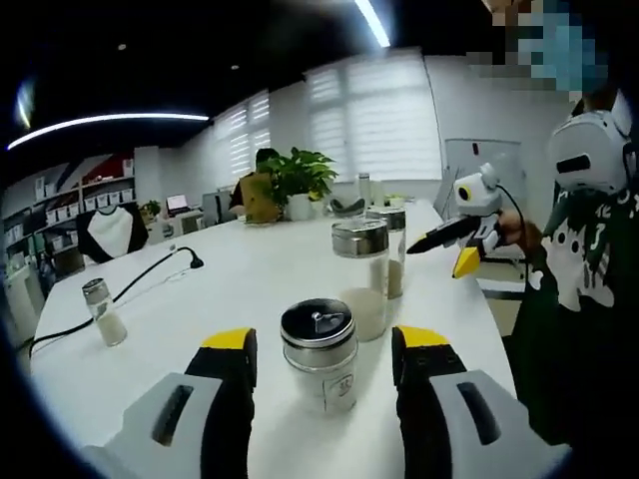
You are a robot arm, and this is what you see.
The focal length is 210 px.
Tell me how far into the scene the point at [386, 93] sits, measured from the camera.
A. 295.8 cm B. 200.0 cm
B
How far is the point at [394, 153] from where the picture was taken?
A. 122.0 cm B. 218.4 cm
B
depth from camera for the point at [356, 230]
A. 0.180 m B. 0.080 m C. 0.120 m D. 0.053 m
A
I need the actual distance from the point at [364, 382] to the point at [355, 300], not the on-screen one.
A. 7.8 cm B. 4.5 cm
A
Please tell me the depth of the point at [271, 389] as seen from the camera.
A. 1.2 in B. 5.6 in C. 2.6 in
B
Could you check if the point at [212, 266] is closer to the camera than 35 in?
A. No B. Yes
B
